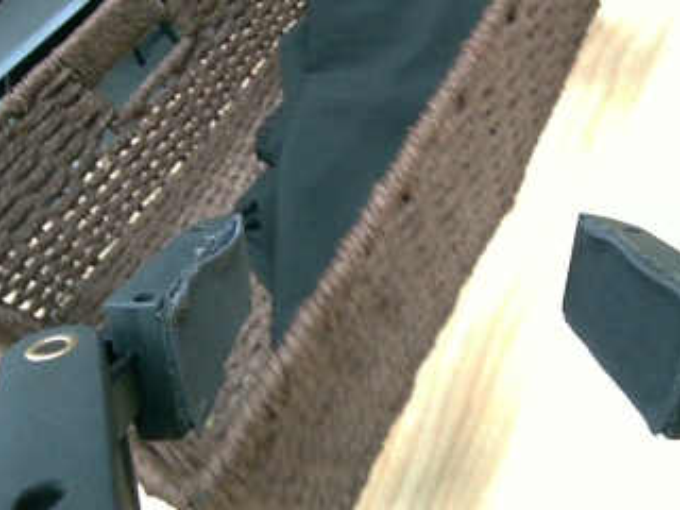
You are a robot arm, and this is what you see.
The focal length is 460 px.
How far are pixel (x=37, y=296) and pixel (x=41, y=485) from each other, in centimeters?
~32.7 cm

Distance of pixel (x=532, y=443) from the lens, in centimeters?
~20.8 cm

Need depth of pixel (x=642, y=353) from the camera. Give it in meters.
~0.079 m

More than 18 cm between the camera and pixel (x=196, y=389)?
Nope

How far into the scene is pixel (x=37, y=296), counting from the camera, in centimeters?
~32.6 cm

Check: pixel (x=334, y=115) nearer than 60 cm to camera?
Yep

